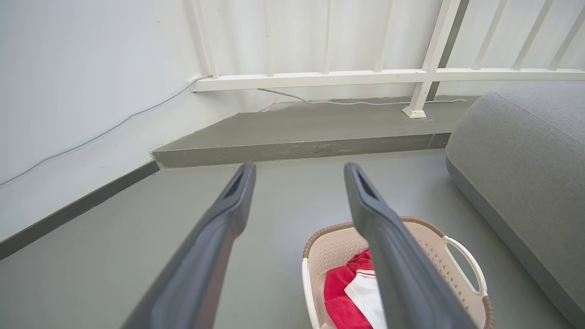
[request] Depth reading at the surface at column 198, row 29, in millimeters?
[reply] 695 mm.
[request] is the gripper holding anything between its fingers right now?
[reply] No, there's nothing held between the fingers.
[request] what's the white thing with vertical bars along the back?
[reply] a railing
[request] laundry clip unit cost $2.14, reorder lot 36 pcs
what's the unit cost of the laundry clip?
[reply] The laundry clip costs $2.14 per unit.
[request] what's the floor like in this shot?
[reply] smooth, plain grey floor
[request] What's the straight distance from the surface at column 179, row 160 over to the basket at column 427, row 239, in millimeters?
[reply] 789 mm.
